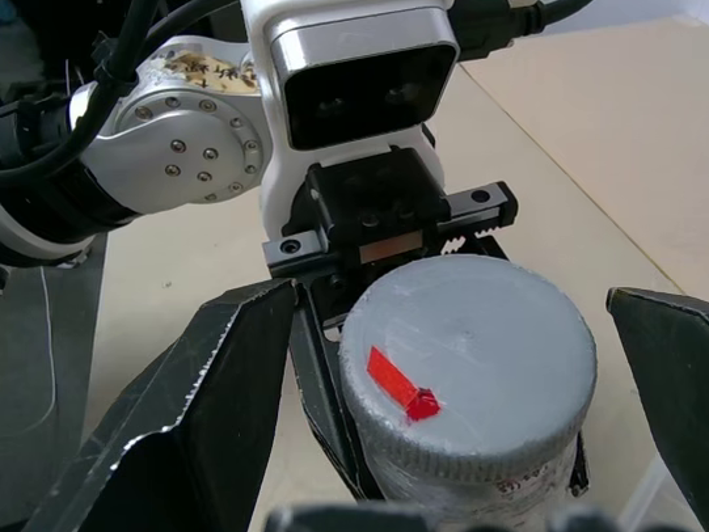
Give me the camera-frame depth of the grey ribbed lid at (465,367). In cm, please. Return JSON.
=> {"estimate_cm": 9.3}
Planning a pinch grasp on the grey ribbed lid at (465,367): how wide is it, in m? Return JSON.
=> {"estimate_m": 0.046}
